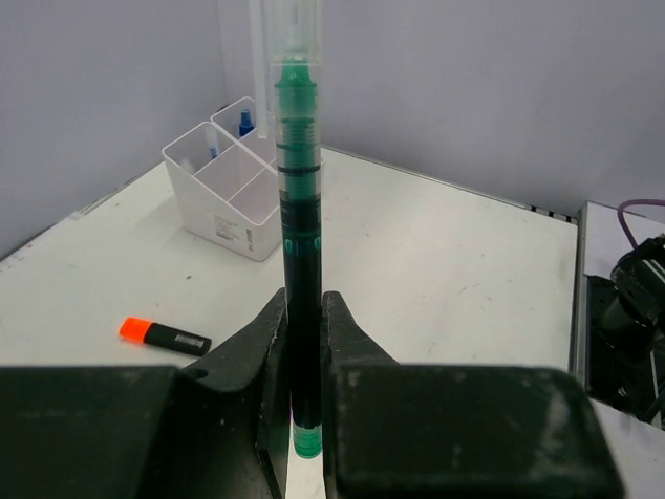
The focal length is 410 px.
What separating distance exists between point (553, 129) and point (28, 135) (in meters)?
0.779

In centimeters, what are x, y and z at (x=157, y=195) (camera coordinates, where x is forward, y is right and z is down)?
(66.8, -28.6, -8.8)

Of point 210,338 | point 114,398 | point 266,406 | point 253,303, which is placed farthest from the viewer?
point 253,303

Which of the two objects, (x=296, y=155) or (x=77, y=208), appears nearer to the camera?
(x=296, y=155)

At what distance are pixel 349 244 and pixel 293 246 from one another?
517 mm

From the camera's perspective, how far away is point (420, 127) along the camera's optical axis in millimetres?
759

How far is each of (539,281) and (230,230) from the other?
443 millimetres

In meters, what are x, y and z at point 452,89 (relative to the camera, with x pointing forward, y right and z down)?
(0.694, 0.202, -0.269)

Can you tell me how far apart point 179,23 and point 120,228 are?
1.257 ft

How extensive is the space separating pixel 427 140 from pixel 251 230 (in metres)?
0.407

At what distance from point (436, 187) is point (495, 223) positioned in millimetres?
123

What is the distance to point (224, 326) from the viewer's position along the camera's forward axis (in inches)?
19.68

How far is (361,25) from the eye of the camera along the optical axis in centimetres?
68.9

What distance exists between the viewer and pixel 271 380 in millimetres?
76

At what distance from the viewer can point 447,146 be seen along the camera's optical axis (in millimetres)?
760

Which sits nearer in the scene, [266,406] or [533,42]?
[266,406]

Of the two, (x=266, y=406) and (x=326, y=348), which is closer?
(x=266, y=406)

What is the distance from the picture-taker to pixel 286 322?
112mm

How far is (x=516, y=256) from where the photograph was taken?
623mm

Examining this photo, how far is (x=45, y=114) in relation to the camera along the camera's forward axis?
0.557 metres

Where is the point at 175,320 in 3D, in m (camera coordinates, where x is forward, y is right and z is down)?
(0.501, -0.193, 0.087)

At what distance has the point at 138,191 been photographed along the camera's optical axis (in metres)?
0.674

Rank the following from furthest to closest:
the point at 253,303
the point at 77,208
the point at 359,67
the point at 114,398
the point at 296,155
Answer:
the point at 359,67 → the point at 77,208 → the point at 253,303 → the point at 296,155 → the point at 114,398
